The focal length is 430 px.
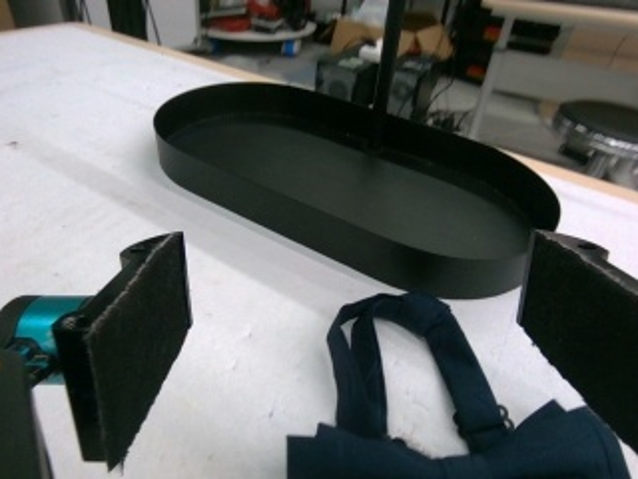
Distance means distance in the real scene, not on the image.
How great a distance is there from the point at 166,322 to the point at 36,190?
0.831 feet

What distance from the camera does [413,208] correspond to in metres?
0.304

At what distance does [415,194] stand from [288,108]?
0.506 feet

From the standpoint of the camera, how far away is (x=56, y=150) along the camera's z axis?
0.323m

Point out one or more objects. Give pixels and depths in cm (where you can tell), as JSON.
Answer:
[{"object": "tray", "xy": [286, 204], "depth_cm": 25.2}, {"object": "bow tie", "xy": [445, 440]}]

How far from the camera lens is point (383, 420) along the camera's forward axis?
171 millimetres

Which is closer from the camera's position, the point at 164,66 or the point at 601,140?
the point at 164,66

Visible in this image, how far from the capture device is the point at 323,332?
210 millimetres

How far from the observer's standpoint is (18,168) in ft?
0.975

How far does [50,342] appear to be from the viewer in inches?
2.62

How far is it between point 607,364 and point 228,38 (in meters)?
2.997

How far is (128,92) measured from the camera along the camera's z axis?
42.8cm

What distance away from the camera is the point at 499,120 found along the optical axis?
2.281 metres

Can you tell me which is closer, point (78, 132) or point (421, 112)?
point (78, 132)

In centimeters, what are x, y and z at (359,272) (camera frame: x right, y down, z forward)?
(2.3, 1.9, 24.8)

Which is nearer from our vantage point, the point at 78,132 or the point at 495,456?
the point at 495,456

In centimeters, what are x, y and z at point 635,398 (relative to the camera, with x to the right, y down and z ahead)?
(5.2, 2.6, 7.3)

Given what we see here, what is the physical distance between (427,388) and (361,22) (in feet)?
8.852
